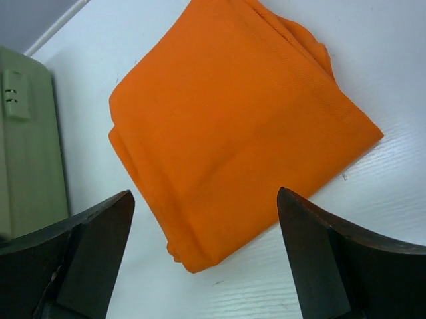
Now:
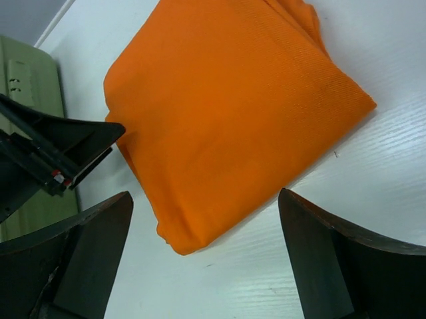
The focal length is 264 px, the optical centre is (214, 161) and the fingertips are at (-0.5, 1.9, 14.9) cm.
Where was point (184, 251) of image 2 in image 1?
[194, 269]
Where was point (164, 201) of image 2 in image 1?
[174, 218]
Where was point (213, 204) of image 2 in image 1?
[226, 222]
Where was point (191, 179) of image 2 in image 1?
[203, 197]
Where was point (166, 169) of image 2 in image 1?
[176, 186]
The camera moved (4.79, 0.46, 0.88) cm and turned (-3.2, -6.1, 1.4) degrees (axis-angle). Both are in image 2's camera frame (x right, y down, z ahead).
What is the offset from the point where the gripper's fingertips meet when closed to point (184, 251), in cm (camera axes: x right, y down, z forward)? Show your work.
In image 1: (194, 269)
Lens distortion: small
Without the rotation = (194, 269) rotated by (3.2, 6.1, -1.4) degrees = (225, 252)
Shift in x = 225 - 184 = 41 px
Pixels from centre = 225 - 214 = 11 px
Depth = (focal length * move right - pixels from centre * move ahead) / shift = (264 * 4.79 - 11 * 0.88) / 41 = (1264.56 - 9.68) / 41 = 1254.88 / 41 = 30.6 cm
Right of the camera = (x - centre x) * depth / focal length = (184 - 214) * 30.6 / 264 = -3.5 cm
Down from the camera = (y - centre y) * depth / focal length = (251 - 161) * 30.6 / 264 = 10.4 cm
From the fingertips = (right, down, depth) - fingertips = (-3.5, 10.4, 30.6) - (-0.5, 1.9, 14.9) = (-3.0, 8.5, 15.7) cm
Between the fingers? no
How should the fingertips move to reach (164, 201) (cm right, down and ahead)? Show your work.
In image 1: (174, 218)
Lens distortion: small
Without the rotation = (174, 218) rotated by (3.2, 6.1, -1.4) degrees = (204, 203)
Shift in x = 204 - 164 = 40 px
Pixels from centre = 204 - 214 = -10 px
Depth = (focal length * move right - pixels from centre * move ahead) / shift = (264 * 4.79 - (-10) * 0.88) / 40 = (1264.56 - (-8.8)) / 40 = 1273.36 / 40 = 31.8 cm
Right of the camera = (x - centre x) * depth / focal length = (164 - 214) * 31.8 / 264 = -6.0 cm
Down from the camera = (y - centre y) * depth / focal length = (201 - 161) * 31.8 / 264 = 4.8 cm
From the fingertips = (right, down, depth) - fingertips = (-6.0, 4.8, 31.8) - (-0.5, 1.9, 14.9) = (-5.5, 2.9, 16.9) cm
Between the fingers? no
